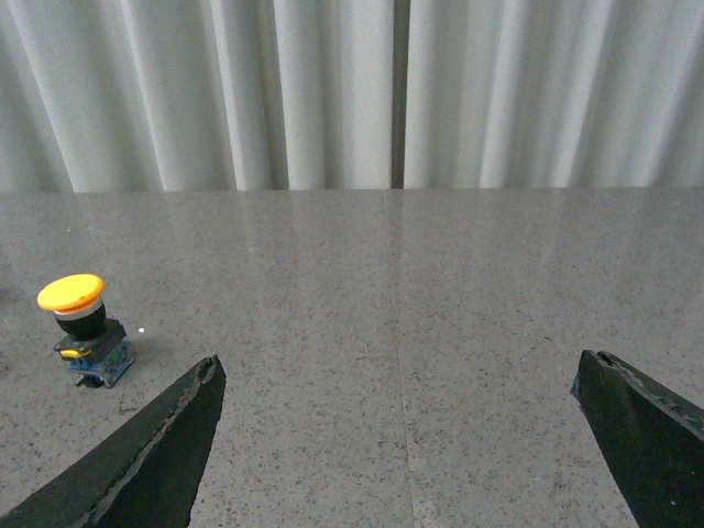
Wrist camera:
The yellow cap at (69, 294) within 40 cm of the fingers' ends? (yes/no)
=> Yes
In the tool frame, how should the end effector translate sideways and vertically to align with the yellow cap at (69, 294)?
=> 19.0 cm to the left; 8.4 cm down
